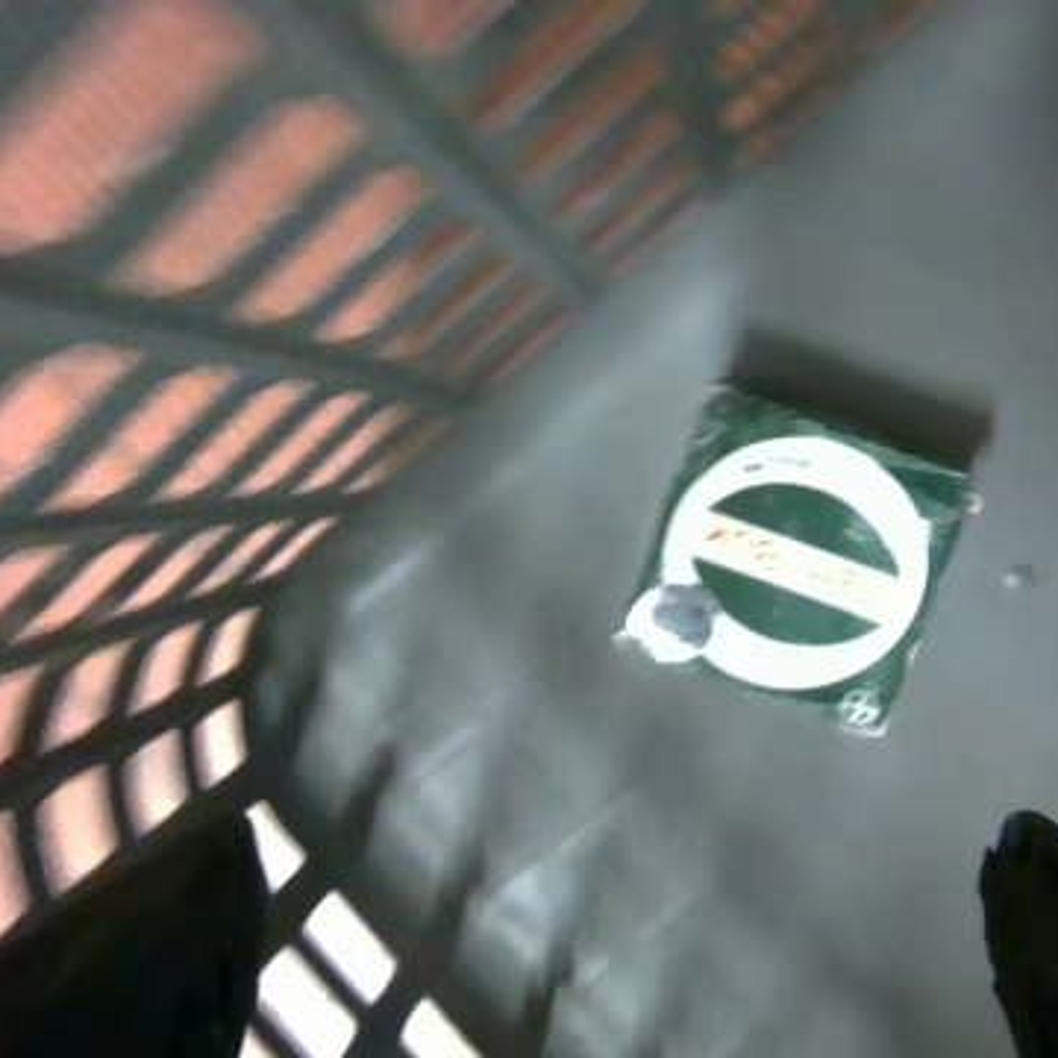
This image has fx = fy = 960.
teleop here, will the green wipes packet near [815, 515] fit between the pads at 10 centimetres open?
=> yes
